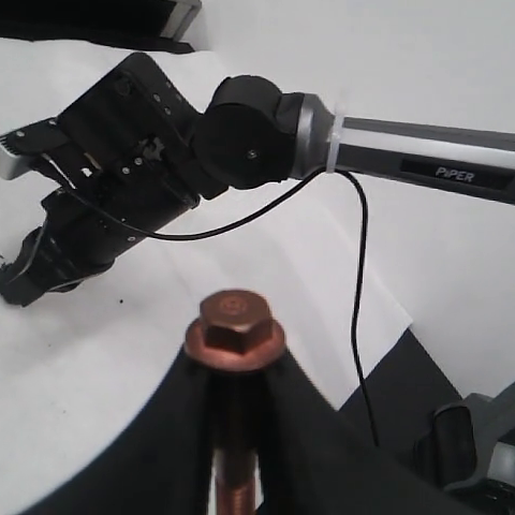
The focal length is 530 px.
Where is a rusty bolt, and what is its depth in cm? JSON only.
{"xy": [237, 337], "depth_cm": 9.6}
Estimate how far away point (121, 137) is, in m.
0.34
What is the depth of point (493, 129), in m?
0.73
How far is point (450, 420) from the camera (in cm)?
50.8
